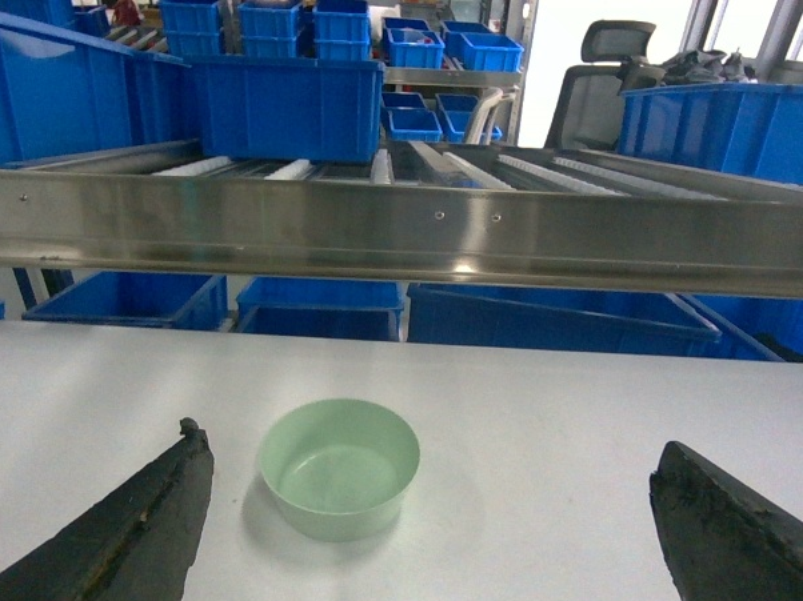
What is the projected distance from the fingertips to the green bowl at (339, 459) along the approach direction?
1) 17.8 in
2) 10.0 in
2) 10.0 in
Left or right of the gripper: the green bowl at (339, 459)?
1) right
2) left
2) left
